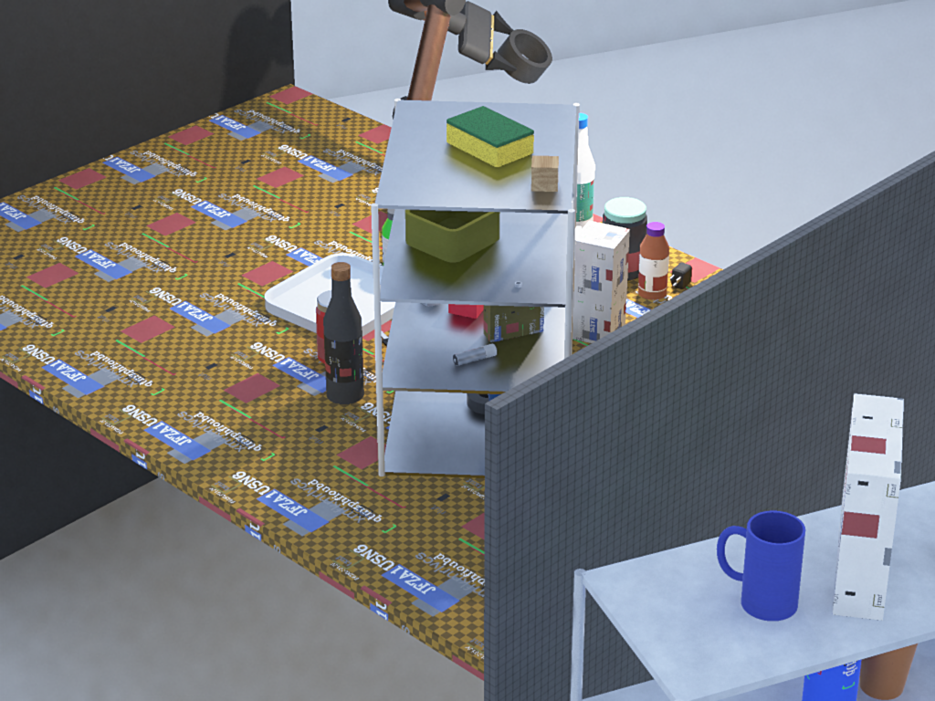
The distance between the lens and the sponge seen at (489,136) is 3.02 metres.
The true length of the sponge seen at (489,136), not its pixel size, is 0.13 metres.
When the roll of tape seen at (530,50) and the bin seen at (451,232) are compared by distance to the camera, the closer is the bin.
